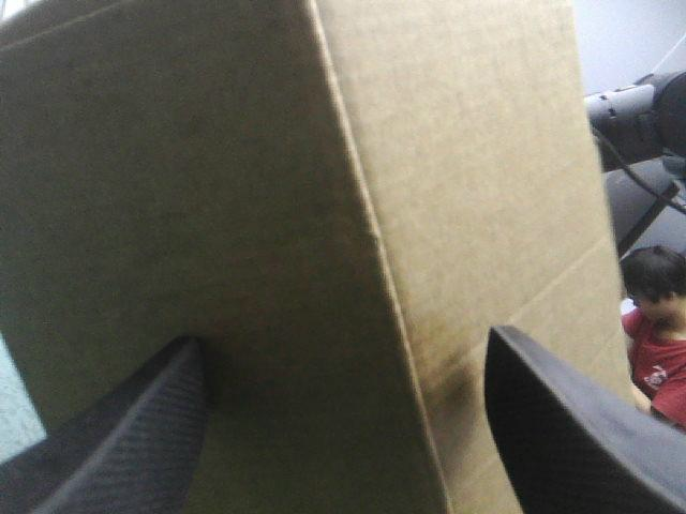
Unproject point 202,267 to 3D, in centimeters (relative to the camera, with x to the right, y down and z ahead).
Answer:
(-2.9, 0.8, 11.4)

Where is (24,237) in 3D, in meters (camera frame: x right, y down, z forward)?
(-0.076, 0.002, 0.129)

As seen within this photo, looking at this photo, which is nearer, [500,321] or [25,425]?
[500,321]

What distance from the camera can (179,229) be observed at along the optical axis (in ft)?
0.370

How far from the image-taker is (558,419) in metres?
0.085

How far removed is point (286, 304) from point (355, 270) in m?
0.017

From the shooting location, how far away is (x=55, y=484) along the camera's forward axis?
66mm

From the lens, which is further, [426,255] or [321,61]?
[426,255]

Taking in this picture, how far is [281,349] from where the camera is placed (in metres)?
0.113

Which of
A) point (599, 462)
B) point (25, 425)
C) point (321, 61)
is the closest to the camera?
point (599, 462)

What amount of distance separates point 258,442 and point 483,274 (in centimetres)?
6.7

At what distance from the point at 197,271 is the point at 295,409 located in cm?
3.7

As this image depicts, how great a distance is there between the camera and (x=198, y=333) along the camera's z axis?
0.388 feet

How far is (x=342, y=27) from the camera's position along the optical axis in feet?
0.323

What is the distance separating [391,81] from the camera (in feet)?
0.356

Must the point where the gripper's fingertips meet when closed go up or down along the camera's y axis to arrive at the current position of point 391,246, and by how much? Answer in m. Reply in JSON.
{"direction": "up", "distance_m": 0.028}

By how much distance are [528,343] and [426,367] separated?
2.1 cm

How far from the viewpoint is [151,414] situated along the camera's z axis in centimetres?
9.0

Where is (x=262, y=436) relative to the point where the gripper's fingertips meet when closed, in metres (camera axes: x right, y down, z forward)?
(-0.019, 0.016, 0.002)

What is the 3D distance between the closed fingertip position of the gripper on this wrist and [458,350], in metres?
0.026

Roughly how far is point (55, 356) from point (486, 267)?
11.2 centimetres

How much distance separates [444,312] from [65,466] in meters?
0.077

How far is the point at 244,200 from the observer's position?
0.347 ft

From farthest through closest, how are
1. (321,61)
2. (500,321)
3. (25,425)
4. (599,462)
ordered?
(25,425), (500,321), (321,61), (599,462)

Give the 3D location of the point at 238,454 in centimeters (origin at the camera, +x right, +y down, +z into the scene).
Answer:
(-2.4, 5.3, 12.6)

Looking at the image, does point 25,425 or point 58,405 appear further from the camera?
point 25,425

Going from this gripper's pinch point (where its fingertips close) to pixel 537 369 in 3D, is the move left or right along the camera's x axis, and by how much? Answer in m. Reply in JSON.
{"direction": "right", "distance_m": 0.034}
